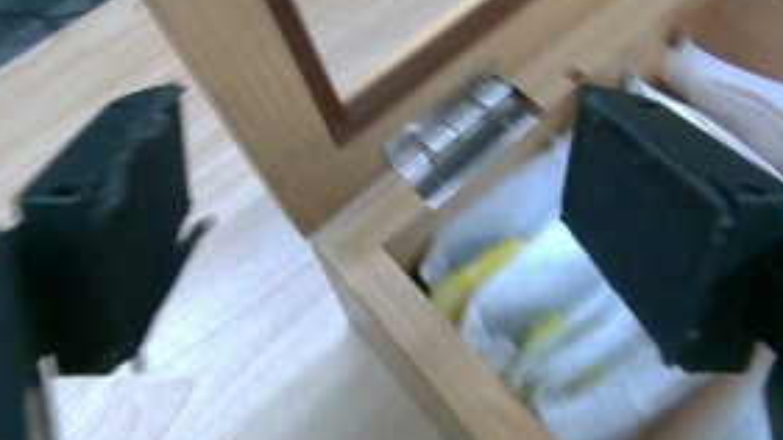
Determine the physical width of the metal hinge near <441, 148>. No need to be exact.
Around 2 cm
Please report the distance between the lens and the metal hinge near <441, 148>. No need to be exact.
Around 15 cm
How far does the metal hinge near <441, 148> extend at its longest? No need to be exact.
Around 4 cm
